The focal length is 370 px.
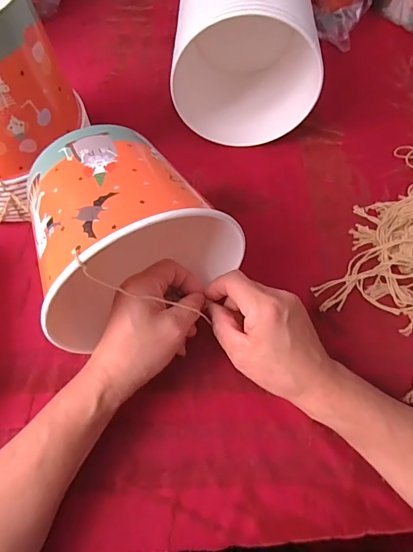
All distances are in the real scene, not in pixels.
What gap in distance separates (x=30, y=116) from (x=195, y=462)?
33.3cm

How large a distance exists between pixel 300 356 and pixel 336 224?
0.642 feet

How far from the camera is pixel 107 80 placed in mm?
521

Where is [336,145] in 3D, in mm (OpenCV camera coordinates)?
(172, -173, 485)

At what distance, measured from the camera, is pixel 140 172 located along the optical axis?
27.2cm

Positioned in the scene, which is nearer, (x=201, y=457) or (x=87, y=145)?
(x=87, y=145)

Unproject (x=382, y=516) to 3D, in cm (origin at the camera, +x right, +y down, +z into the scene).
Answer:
(13.8, 18.7, 30.9)

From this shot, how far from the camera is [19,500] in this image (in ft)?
0.84

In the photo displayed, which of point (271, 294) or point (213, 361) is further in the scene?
point (213, 361)

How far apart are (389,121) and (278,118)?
176 mm

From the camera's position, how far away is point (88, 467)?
313mm

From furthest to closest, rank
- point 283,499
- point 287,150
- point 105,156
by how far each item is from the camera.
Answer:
point 287,150
point 283,499
point 105,156

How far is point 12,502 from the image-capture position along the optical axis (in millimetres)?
255

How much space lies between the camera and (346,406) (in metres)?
0.29

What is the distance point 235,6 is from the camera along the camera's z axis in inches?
13.38

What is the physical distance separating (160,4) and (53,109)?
1.375 ft

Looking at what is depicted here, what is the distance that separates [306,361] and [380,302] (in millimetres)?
140

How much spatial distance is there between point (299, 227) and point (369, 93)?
0.27 meters

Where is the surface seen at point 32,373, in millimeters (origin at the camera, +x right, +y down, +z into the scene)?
(-157, 87, 345)

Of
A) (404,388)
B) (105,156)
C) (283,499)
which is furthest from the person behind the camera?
(404,388)

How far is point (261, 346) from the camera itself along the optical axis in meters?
0.30

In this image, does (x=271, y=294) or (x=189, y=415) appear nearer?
(x=271, y=294)

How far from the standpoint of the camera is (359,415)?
0.944ft
